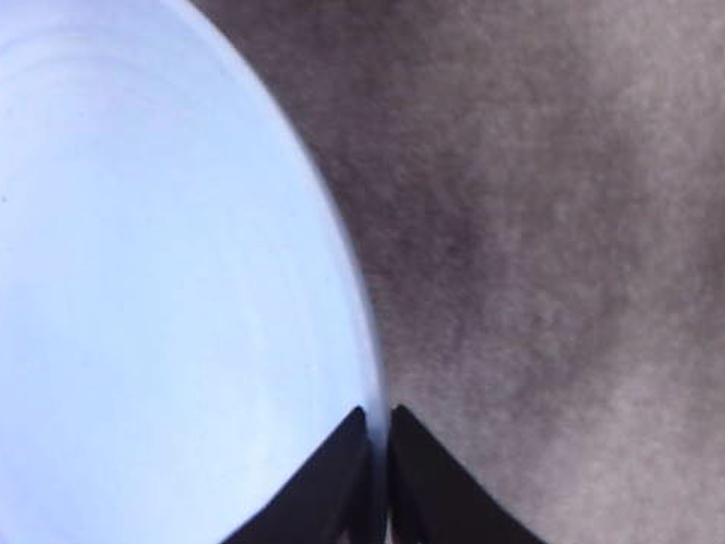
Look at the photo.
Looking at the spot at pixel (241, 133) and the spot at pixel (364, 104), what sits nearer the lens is the spot at pixel (241, 133).
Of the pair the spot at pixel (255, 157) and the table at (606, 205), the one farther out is the table at (606, 205).
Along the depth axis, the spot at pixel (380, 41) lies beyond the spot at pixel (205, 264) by 2 inches.
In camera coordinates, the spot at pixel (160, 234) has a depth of 6 inches.
